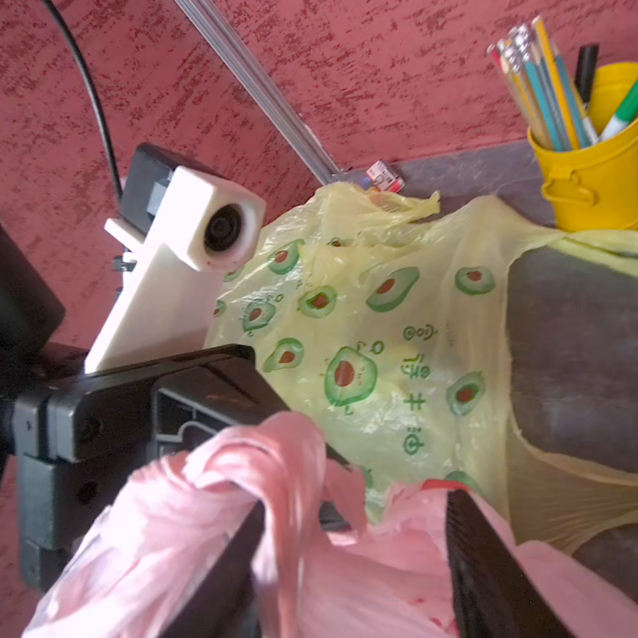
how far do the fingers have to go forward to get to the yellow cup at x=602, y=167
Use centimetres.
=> around 25.0 cm
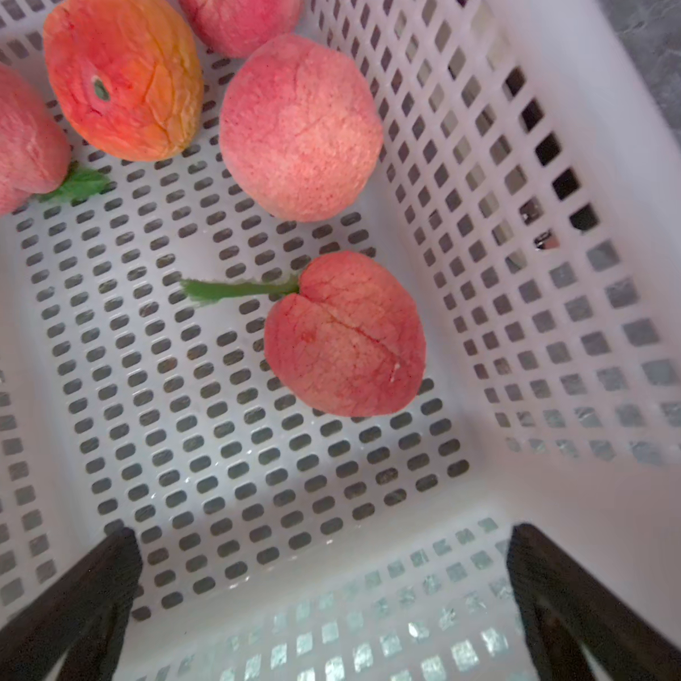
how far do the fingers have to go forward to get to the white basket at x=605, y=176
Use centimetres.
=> around 3.9 cm
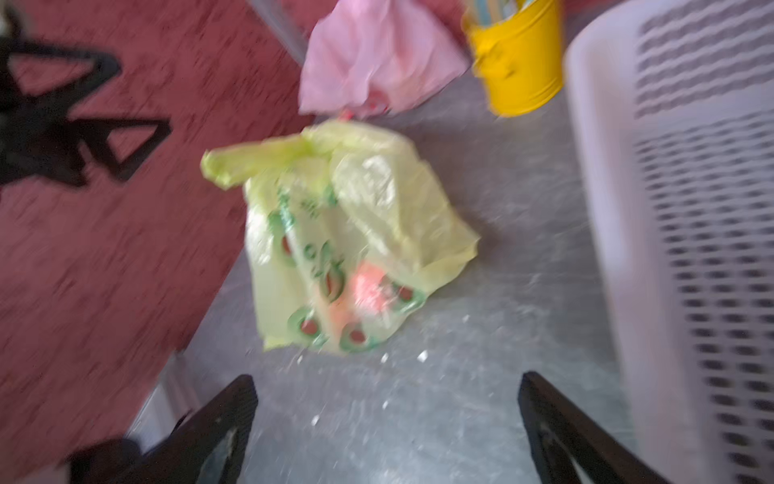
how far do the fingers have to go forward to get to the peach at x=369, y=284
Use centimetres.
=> around 16.5 cm
